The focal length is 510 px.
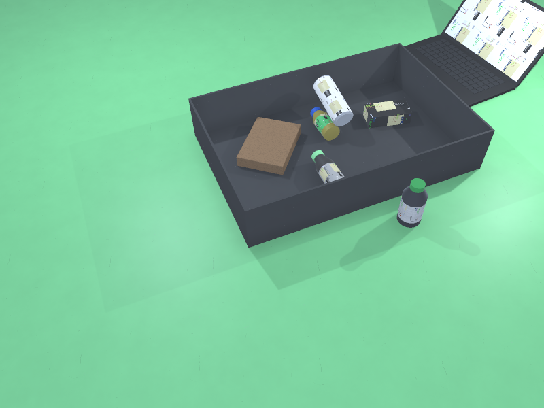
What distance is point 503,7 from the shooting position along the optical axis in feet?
4.83

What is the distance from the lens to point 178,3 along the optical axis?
1.82 meters

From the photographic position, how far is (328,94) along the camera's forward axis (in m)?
1.29

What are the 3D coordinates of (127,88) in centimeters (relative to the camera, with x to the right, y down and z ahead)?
(-42.2, -33.6, 149.5)

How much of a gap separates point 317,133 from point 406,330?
578mm

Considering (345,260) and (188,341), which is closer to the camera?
(188,341)

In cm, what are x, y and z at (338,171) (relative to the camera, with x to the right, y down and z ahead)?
(15.3, -7.4, 118.0)

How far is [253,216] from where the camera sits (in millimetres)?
1033

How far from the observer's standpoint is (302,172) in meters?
1.24

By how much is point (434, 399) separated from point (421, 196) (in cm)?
39.8

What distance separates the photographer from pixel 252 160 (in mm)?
1234

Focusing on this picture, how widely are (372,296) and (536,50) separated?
881 mm

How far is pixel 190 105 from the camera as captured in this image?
1.25 metres

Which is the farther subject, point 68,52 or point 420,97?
point 68,52

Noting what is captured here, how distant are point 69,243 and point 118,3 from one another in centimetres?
108.5

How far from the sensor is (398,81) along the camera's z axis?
1455 mm

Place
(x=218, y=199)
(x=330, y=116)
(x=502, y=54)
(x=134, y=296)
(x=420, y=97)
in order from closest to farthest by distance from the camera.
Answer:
(x=134, y=296)
(x=218, y=199)
(x=330, y=116)
(x=420, y=97)
(x=502, y=54)
